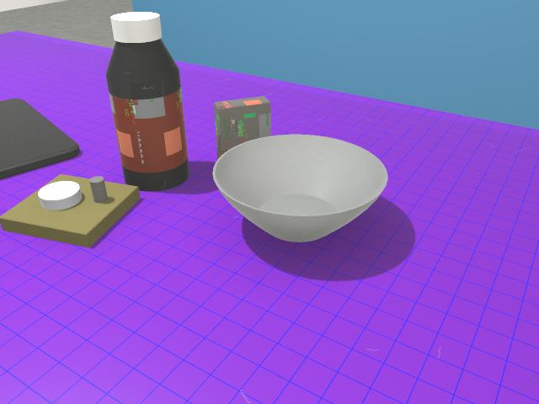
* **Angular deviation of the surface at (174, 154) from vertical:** 0°
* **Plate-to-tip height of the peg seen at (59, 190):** 0.7 cm
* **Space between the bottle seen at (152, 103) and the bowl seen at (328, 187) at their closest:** 4.4 cm
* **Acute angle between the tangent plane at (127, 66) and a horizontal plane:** 64°
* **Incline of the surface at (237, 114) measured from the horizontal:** 90°
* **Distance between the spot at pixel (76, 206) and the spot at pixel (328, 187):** 16.4 cm
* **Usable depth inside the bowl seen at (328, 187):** 3.3 cm
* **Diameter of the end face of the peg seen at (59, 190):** 2.5 cm
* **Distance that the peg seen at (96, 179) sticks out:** 1.5 cm
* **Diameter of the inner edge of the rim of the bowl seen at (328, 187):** 10.1 cm
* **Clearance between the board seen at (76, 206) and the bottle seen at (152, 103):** 0.9 cm
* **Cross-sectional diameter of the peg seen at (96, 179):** 0.9 cm
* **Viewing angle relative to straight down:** 59°
